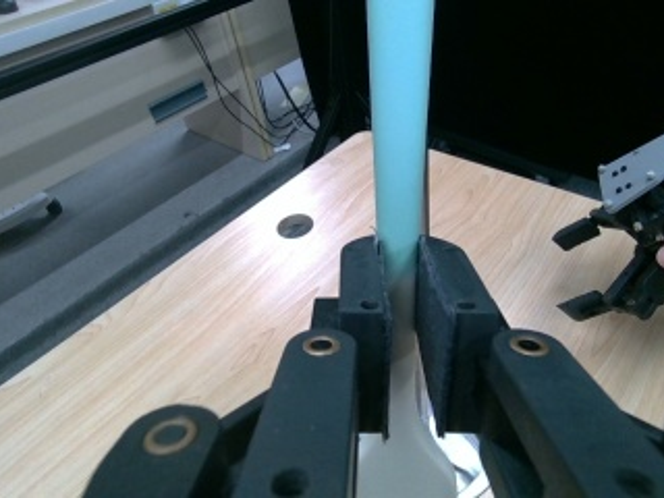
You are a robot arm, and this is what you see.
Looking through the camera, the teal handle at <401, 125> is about 8.2 cm away.
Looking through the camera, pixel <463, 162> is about 65.6 cm away.
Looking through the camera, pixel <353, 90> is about 129.3 cm away.
